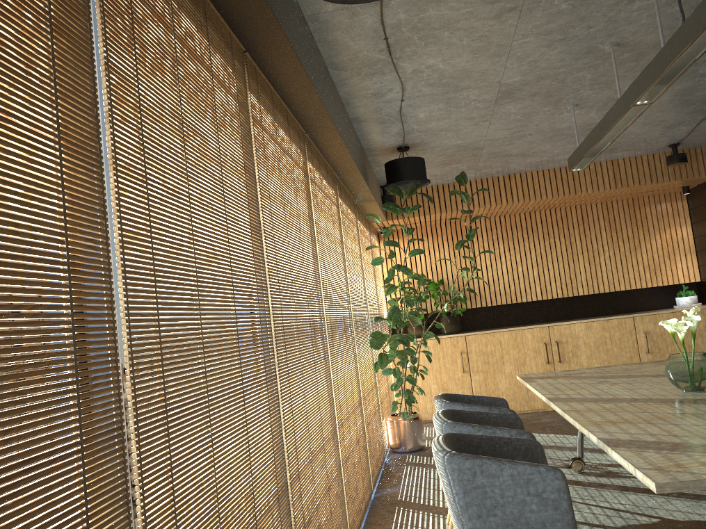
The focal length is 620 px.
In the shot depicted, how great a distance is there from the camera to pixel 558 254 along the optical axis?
987 cm

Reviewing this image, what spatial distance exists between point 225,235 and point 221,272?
0.19 m

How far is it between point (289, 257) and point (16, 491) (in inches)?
98.5

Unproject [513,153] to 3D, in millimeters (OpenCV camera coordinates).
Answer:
(2009, -1392, 7716)

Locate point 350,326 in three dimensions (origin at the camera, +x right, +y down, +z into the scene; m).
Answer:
(-0.03, 0.57, 5.67)

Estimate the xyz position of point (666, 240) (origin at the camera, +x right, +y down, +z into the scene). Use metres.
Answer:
(4.93, -0.38, 9.69)

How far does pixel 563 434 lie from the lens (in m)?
7.42

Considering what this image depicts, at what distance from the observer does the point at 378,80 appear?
4.87m

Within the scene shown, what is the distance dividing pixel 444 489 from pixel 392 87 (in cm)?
321

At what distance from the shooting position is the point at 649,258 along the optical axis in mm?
9676

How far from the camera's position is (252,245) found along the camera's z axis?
285cm

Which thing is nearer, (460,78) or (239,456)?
(239,456)

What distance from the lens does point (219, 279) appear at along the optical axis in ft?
7.72

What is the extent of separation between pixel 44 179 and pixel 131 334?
474 mm

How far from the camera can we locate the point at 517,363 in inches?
364

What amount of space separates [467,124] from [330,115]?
243cm

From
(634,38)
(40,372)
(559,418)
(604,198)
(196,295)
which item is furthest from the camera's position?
(604,198)

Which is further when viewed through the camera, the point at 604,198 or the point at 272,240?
the point at 604,198

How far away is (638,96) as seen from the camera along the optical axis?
4.10 m

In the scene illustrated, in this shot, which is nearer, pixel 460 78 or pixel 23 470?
pixel 23 470

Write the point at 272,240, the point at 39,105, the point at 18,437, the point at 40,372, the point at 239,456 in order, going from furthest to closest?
1. the point at 272,240
2. the point at 239,456
3. the point at 39,105
4. the point at 40,372
5. the point at 18,437

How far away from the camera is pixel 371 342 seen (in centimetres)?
710

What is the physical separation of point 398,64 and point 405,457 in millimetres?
4583
